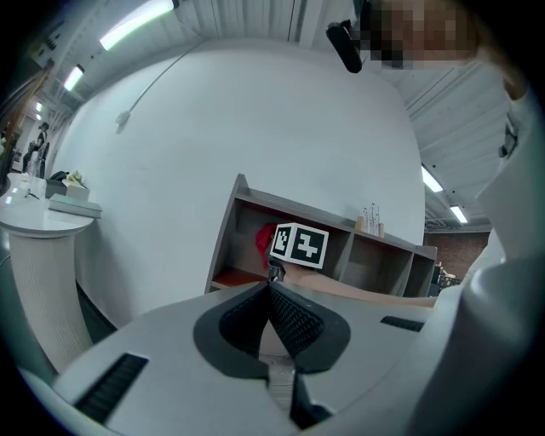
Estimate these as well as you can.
> As seen in the photo, which lies farther from the camera: the point at (x=271, y=262) or the cloth at (x=264, y=241)? Answer in a sentence.
Looking at the point at (x=271, y=262) and the cloth at (x=264, y=241), the one further back is the cloth at (x=264, y=241).
> What is the distance between the camera and the point at (x=217, y=138)? Answer in a sentence.
The z-distance from the camera to the point at (x=217, y=138) is 441 mm.
> Looking at this photo, what's the depth of the point at (x=211, y=147)? Answer in a sentence.
The camera is separated from the point at (x=211, y=147) by 436 mm.
> Along the viewing direction, how far away is the point at (x=239, y=230)? Tell me briefly.
The point at (x=239, y=230) sits 404 mm from the camera.
> Could you figure out which of the point at (x=177, y=282) and the point at (x=287, y=249) is farther away? Answer in a sentence.
In this photo, of the point at (x=177, y=282) and the point at (x=287, y=249), the more distant one is the point at (x=177, y=282).
> What's the spatial distance between the point at (x=271, y=262) and the cloth at (x=264, y=241)? Answer in a sentence.
From the point at (x=271, y=262) to the cloth at (x=264, y=241) it is 115 mm.
